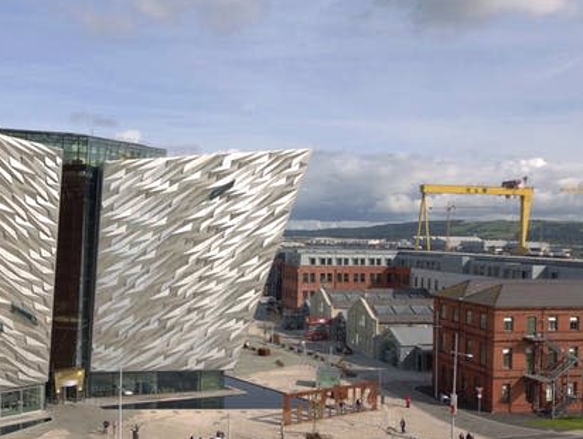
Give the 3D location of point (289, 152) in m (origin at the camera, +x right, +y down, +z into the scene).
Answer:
(-0.36, -6.47, 62.83)

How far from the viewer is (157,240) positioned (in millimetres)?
58648

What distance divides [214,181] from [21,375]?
81.9ft

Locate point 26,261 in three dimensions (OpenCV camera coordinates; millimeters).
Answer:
(-22177, 3468, 51026)

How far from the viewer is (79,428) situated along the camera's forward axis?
175 ft

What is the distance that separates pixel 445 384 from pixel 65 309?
1669 inches

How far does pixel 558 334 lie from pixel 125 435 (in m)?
45.6

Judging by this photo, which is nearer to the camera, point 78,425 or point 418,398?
point 78,425

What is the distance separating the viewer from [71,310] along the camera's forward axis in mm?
61581

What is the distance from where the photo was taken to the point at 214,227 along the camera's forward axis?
60.7 m

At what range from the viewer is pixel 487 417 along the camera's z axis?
2568 inches

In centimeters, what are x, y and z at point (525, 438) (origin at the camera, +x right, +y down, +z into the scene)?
(2060, 1950, 5831)

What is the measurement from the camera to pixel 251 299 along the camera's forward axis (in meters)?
65.0

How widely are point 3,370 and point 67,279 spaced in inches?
441

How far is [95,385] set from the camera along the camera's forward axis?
6365cm

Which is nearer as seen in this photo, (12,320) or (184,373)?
(12,320)

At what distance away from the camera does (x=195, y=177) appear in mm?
58205

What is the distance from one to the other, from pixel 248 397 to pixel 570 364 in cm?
3345

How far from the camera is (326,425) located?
58736 millimetres

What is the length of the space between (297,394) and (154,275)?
57.2 feet

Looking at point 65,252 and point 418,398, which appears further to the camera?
point 418,398
